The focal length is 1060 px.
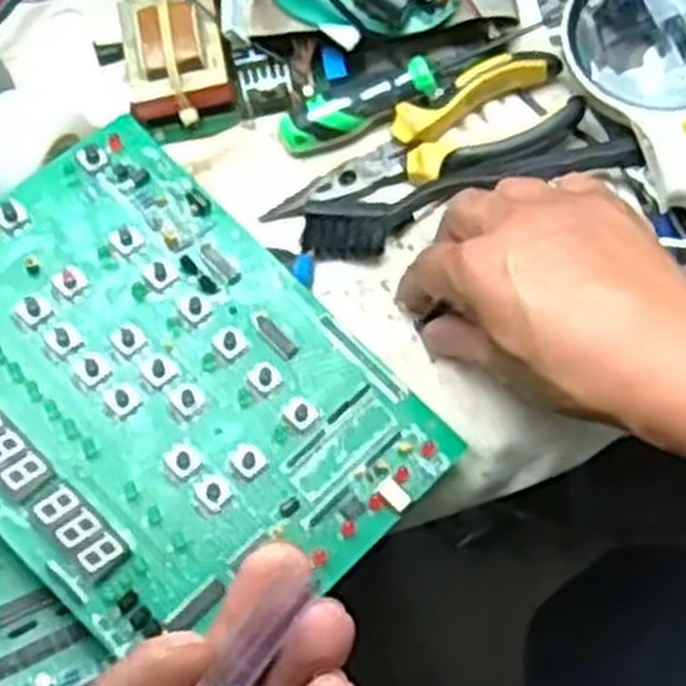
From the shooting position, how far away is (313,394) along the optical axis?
0.45 metres

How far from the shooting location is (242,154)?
52.9 centimetres

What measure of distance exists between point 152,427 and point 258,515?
0.186ft

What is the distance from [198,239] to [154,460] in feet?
0.33

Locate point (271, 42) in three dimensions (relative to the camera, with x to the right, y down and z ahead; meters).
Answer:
(-0.034, -0.147, 0.524)

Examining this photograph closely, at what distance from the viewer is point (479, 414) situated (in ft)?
1.53

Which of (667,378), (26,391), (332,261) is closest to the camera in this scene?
(667,378)

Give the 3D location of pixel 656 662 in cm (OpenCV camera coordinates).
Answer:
(18.9, 19.2, 62.3)

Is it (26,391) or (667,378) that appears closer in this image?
(667,378)

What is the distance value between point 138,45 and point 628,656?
44.8 centimetres

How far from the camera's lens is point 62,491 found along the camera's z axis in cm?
42.2

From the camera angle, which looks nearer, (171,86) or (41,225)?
(41,225)

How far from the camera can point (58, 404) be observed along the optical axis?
439 millimetres

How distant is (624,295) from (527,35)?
209 mm

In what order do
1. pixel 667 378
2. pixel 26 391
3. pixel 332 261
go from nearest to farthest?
1. pixel 667 378
2. pixel 26 391
3. pixel 332 261

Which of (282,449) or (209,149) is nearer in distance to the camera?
(282,449)

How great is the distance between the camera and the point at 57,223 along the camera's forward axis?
0.47 meters

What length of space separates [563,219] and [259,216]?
0.574 ft

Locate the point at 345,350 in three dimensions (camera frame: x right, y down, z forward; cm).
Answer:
(0.1, 0.3, 46.2)

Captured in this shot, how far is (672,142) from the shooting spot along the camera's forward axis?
18.08 inches

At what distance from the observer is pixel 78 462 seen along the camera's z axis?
0.43 m

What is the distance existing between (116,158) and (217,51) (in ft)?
0.26

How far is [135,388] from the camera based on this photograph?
0.45 m
